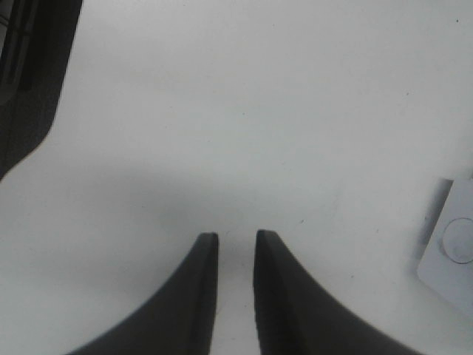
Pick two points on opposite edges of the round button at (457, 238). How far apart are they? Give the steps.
True size ≈ 3.5 cm
Opposite edges: (457, 219), (457, 262)
Size in the image = 262 − 219 = 43 px
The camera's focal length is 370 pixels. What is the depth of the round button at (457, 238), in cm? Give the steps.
Depth = focal length × true size / size in the image = 370 × 3.5 / 43 = 30.1 cm
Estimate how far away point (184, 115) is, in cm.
26.4
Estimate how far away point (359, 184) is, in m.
0.311
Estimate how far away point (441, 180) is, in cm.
33.0
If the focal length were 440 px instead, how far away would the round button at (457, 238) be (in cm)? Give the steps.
Depth = focal length × true size / size in the image = 440 × 3.5 / 43 = 35.8 cm
